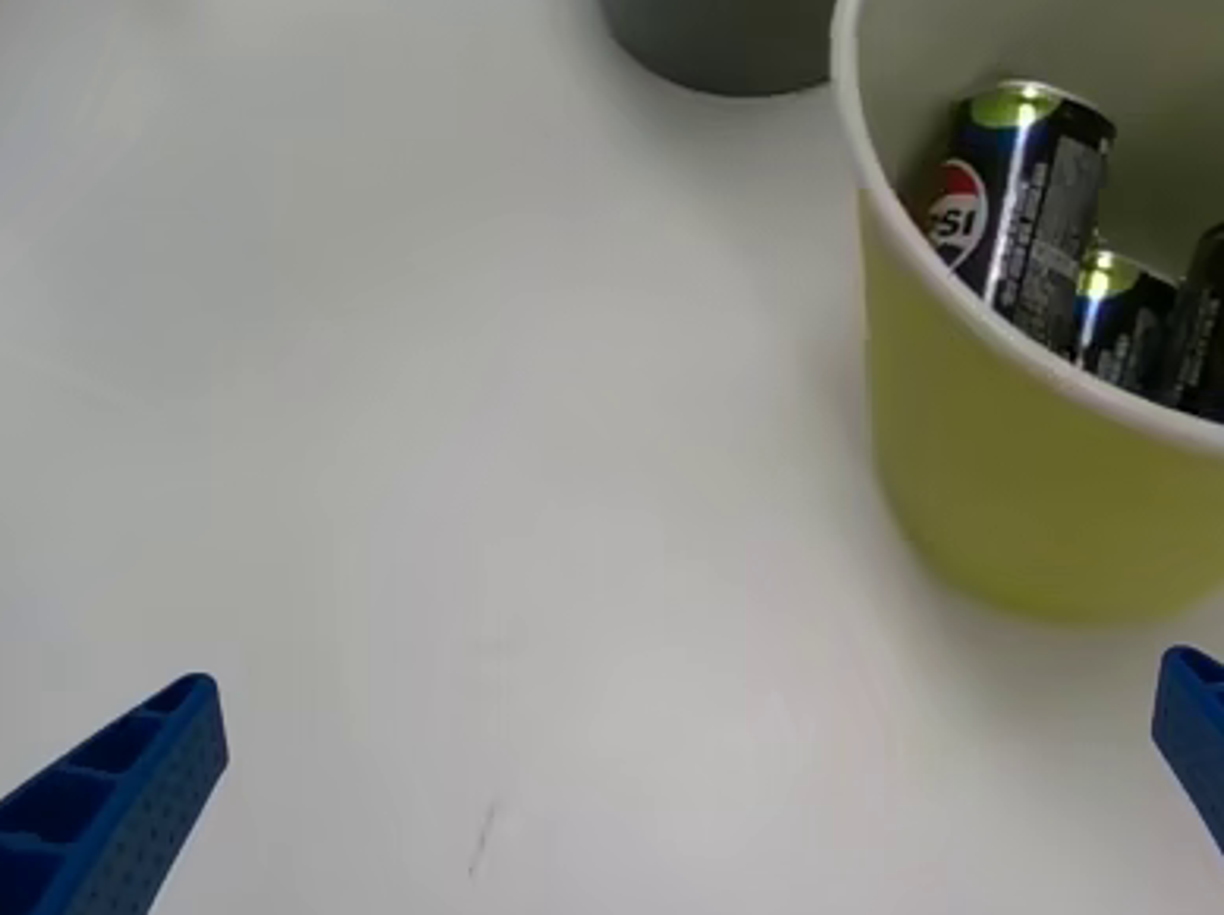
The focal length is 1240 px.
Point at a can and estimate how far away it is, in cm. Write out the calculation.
Location: (1011, 190)
Opposite edges: (914, 188), (1092, 225)
Size in the image = √((1092 - 914)² + (225 - 188)²) = 182 px
True size ≈ 5.9 cm
Distance = focal length × true size / size in the image = 1240 × 5.9 / 182 = 40.2 cm
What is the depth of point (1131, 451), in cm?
27.6
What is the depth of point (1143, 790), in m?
0.423
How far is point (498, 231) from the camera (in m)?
0.543
